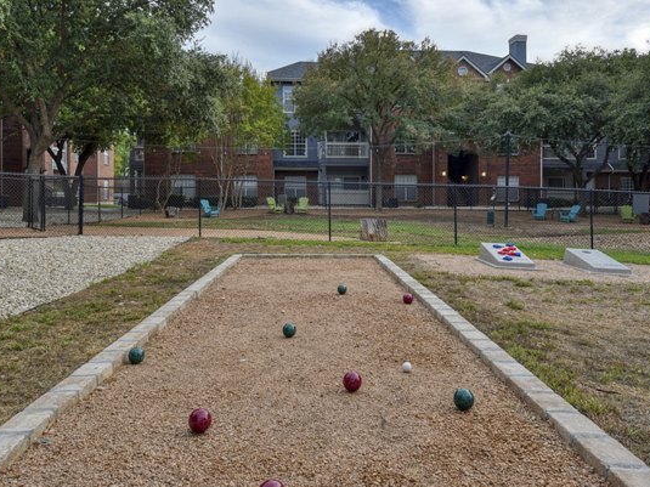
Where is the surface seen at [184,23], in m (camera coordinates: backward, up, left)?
(-19.12, 7.59, 4.86)

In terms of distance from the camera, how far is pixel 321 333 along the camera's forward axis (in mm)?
5415

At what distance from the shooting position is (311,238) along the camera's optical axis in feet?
54.3

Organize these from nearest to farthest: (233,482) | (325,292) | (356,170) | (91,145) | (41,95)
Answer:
1. (233,482)
2. (325,292)
3. (41,95)
4. (91,145)
5. (356,170)

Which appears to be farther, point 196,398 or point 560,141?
point 560,141

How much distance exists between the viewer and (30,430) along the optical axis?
295 cm

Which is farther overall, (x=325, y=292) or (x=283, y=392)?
(x=325, y=292)

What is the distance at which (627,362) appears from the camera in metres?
4.45

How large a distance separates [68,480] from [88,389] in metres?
1.24

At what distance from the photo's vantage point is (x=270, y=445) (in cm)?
290

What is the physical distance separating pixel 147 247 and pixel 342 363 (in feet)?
32.9

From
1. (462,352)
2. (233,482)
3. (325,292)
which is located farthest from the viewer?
(325,292)

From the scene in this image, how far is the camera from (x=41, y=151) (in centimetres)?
2094

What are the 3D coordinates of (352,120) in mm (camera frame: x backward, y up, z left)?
(-34699, 7710, -1759)

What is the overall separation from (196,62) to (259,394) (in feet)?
61.7

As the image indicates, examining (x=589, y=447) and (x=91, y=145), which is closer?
(x=589, y=447)

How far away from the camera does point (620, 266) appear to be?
10502 millimetres

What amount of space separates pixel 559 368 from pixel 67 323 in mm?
4755

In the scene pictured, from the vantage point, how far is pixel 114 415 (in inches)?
131

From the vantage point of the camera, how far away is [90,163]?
48.2m

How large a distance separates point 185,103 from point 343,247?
10.6 metres

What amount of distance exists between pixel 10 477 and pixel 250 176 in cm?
3999

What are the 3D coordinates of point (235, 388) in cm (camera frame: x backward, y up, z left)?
(-383, -100, 62)
